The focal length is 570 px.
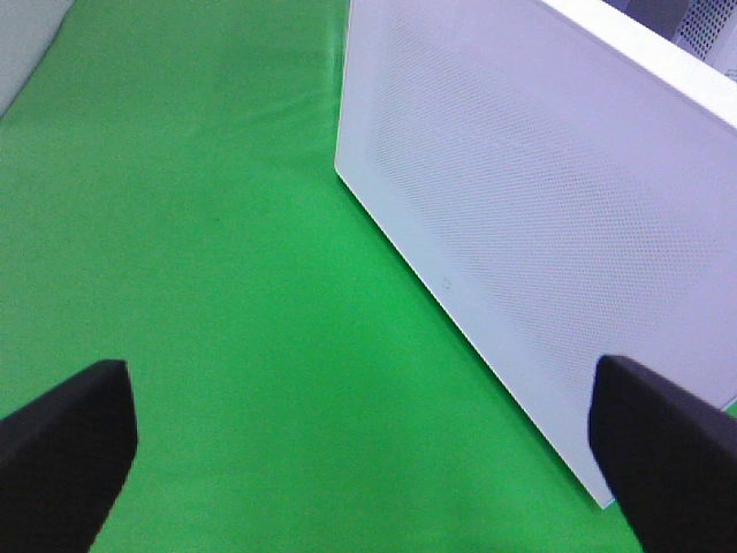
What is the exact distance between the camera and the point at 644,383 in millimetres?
104

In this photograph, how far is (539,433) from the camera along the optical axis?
421 millimetres

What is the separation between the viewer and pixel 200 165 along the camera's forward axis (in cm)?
56.9

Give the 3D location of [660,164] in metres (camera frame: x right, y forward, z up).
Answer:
(0.135, 0.263, 0.040)

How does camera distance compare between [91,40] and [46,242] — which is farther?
[91,40]

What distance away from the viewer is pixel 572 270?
0.332 m

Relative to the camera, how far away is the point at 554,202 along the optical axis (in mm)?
327

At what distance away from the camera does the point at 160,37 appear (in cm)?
71.1

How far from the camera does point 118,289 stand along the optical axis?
1.524 ft

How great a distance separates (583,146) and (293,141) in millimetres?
370

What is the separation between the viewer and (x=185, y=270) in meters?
0.483

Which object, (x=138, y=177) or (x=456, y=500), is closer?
(x=456, y=500)

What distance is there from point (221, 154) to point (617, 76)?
1.352 feet

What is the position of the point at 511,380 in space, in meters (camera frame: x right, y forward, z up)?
(0.108, 0.425, -0.096)

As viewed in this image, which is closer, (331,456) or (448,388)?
(331,456)

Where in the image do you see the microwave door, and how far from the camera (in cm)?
(541, 196), 33.4 cm

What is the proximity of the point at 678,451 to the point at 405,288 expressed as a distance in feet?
1.319

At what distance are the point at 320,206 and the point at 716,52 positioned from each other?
0.362 m
